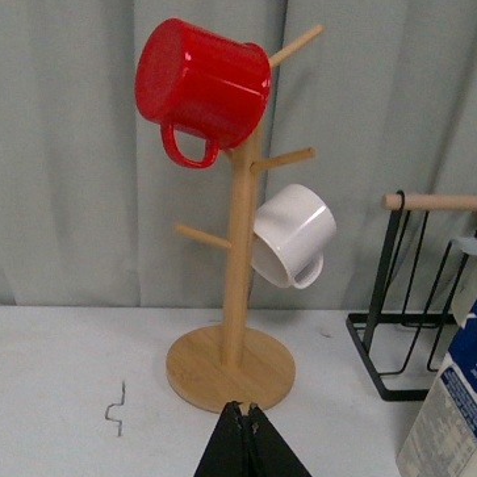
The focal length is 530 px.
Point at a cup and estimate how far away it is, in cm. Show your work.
Pixel: (203, 84)
Endpoints: (176, 162), (218, 36)
Size in the image = sqrt((218 - 176)^2 + (162 - 36)^2) = 133 px
Real size ≈ 8.4 cm
Distance = focal length * real size / size in the image = 530 * 8.4 / 133 = 33.5 cm
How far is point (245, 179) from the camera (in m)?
0.41
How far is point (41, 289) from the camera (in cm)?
59.2
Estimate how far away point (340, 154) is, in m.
0.48
